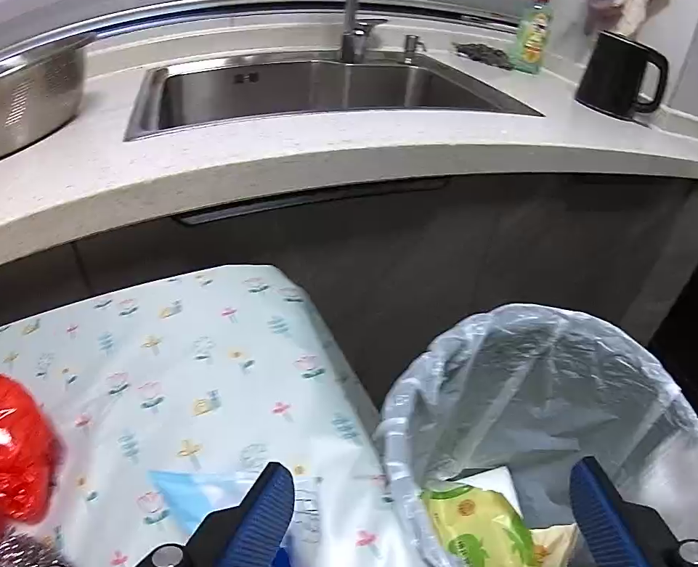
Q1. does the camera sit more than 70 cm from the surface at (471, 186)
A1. No.

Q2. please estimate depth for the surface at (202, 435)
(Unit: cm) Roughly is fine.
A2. 25 cm.

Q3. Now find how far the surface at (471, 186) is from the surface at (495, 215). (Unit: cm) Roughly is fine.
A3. 7 cm.

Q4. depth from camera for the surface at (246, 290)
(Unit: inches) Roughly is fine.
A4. 14 in.

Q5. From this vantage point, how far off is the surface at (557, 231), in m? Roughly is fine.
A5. 0.63 m.

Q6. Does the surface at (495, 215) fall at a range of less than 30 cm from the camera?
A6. No.

